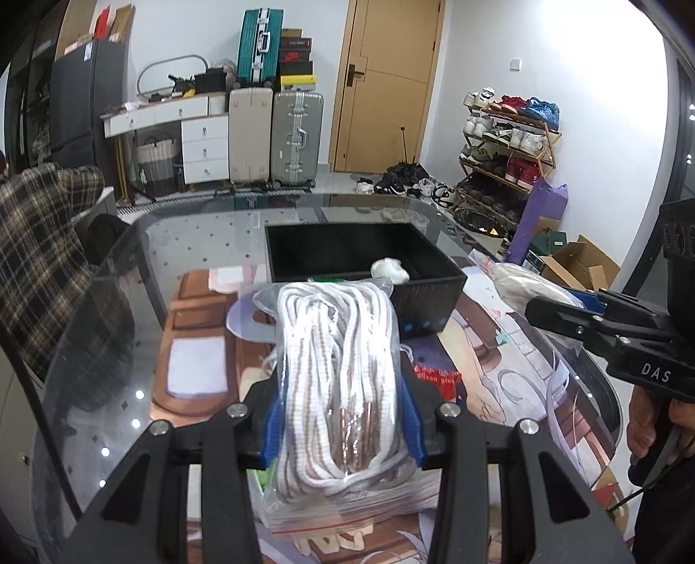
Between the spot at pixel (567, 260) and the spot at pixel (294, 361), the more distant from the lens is the spot at pixel (567, 260).
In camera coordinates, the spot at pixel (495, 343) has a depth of 278mm.
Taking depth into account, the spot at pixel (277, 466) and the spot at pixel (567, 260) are 1605mm apart.
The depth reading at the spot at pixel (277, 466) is 76mm.
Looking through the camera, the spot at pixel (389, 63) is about 1838mm away.
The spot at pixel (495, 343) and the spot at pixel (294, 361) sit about 267mm from each other.
